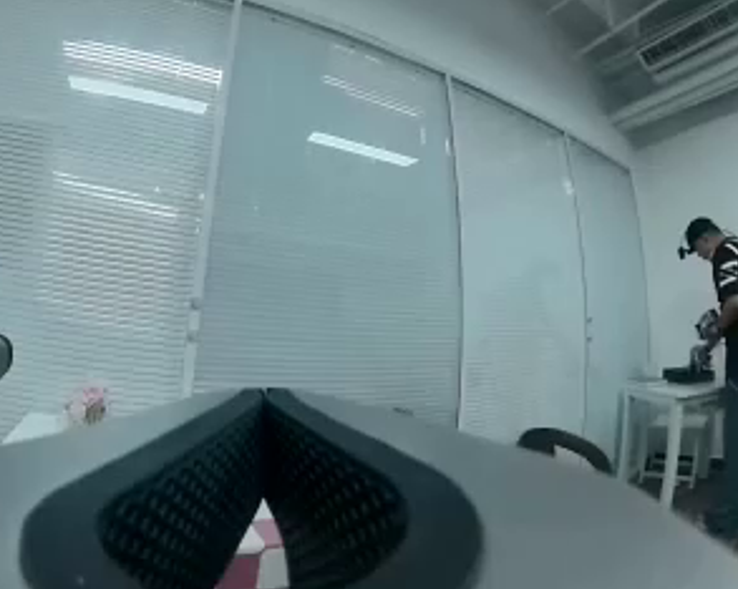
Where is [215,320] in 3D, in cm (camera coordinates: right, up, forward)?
(-46.6, -9.4, 112.2)

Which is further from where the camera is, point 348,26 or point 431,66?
point 431,66

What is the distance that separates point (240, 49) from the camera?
1171mm

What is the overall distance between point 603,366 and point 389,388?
5.442 ft

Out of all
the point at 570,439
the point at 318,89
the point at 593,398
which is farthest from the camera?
the point at 593,398

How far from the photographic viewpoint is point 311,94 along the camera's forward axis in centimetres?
133.0

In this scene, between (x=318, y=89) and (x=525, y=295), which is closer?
(x=318, y=89)

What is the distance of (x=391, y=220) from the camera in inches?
59.12

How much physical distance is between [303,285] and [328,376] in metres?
0.33

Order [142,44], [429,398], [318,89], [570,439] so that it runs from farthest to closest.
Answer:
[570,439]
[429,398]
[318,89]
[142,44]

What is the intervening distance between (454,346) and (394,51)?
132.8 cm

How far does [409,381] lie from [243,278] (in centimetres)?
75.4

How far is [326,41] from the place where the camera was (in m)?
1.38

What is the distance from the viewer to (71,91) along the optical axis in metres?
0.84

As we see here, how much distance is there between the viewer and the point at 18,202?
2.546ft

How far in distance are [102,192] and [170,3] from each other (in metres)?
0.81

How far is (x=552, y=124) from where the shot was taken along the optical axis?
7.323 ft

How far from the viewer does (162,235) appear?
1.03 metres

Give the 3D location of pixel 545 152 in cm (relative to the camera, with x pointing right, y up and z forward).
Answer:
(109.1, 80.1, 218.1)

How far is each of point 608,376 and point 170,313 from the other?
2563mm

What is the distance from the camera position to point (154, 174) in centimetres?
101.1

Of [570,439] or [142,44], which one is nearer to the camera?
[142,44]

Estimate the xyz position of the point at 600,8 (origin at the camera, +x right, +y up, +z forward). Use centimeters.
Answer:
(184.6, 193.8, 222.6)
